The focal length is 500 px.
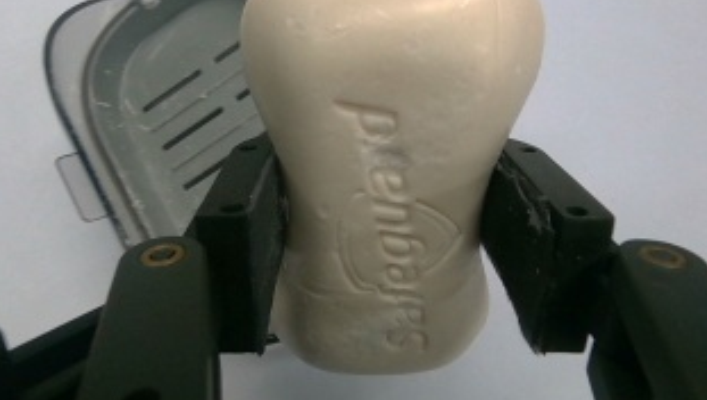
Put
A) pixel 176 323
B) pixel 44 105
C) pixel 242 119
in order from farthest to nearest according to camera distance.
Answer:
pixel 44 105, pixel 242 119, pixel 176 323

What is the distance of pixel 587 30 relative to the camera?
219mm

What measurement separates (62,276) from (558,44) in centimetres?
22.3

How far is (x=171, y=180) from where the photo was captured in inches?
6.37

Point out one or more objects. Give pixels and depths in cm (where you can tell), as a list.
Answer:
- grey slotted soap dish (144, 107): 16.4 cm
- cream soap bar (387, 142)

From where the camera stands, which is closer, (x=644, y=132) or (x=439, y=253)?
(x=439, y=253)

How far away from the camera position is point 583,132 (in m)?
0.209

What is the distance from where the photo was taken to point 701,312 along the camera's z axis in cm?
6.2

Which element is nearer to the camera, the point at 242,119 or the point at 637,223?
the point at 242,119

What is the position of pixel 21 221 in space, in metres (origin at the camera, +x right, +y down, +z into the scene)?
(-0.123, 0.008, 0.182)

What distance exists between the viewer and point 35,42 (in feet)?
0.649

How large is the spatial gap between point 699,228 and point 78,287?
246 mm

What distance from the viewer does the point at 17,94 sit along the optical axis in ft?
0.631

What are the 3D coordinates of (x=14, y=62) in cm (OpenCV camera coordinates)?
(-13.6, -5.5, 19.5)

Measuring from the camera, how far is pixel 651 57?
21.9 cm

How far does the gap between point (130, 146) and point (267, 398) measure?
0.100 metres

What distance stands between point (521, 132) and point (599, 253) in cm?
14.1

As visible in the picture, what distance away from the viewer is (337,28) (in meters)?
0.077
